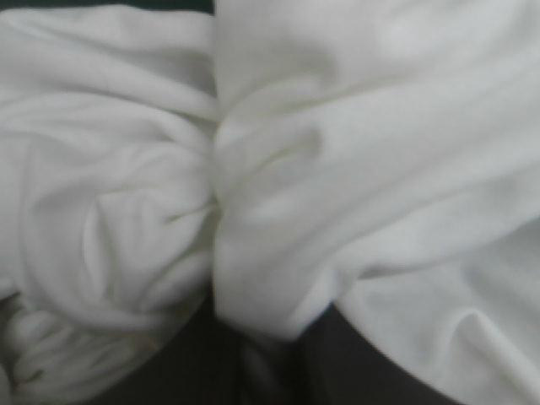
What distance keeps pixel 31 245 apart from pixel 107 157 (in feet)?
0.090

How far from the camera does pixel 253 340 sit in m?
0.091

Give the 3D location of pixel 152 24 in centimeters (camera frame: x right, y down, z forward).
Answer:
(-2.6, -3.5, 9.4)

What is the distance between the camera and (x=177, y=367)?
68 mm

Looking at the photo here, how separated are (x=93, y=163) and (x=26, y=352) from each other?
56 millimetres

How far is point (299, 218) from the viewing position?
0.087 m

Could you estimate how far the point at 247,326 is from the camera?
8.9cm

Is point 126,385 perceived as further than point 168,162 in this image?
No

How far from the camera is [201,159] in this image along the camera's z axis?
9.9 cm

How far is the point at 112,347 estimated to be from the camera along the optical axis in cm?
11.1

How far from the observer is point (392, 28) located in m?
0.087

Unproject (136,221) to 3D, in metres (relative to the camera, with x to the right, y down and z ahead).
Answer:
(-0.029, 0.009, 0.094)

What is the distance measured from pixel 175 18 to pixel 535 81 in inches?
3.25

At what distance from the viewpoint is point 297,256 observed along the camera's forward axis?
0.086 m

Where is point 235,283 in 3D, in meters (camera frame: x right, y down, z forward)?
(-0.006, 0.021, 0.088)

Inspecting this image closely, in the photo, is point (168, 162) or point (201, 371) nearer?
point (201, 371)

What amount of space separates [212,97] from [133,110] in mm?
18

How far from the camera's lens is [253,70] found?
3.64 inches

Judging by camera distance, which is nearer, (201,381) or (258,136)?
(201,381)

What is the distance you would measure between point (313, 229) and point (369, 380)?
31 millimetres

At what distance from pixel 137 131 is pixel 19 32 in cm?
3.2
